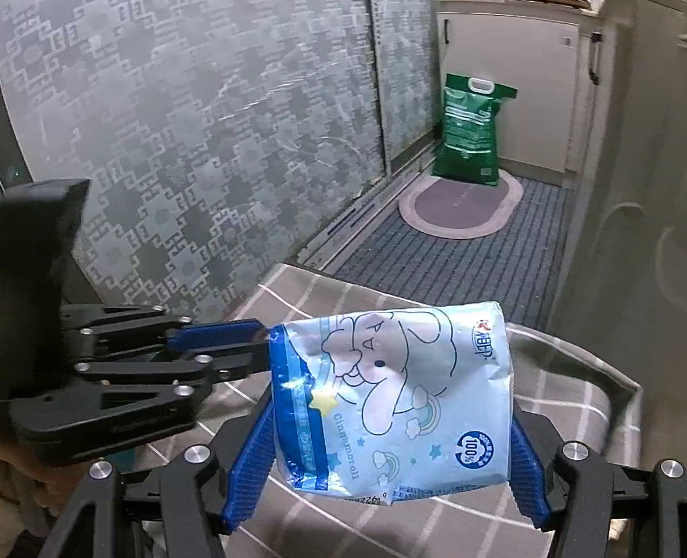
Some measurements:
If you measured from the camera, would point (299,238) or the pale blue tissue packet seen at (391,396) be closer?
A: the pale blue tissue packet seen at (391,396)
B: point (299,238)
A

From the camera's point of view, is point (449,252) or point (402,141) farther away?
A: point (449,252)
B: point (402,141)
B

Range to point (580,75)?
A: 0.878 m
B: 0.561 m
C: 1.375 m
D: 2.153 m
A

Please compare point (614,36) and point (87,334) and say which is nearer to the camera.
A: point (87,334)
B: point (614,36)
A

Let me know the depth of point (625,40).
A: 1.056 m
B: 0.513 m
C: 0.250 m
C

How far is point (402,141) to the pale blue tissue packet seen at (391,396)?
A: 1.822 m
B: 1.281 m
B

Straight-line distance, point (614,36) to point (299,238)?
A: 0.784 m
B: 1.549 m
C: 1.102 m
A

